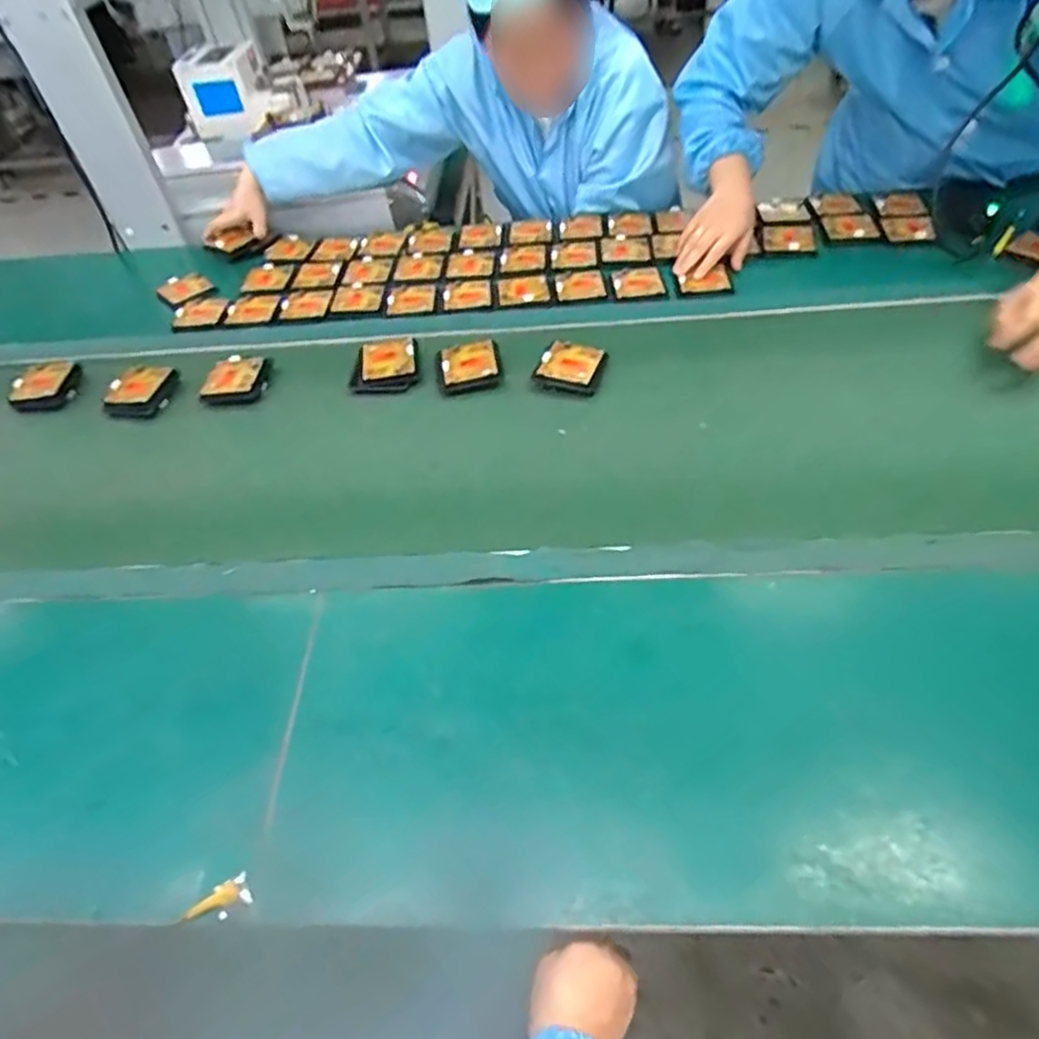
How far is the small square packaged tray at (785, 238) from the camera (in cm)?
107.6
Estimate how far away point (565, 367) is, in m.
0.892
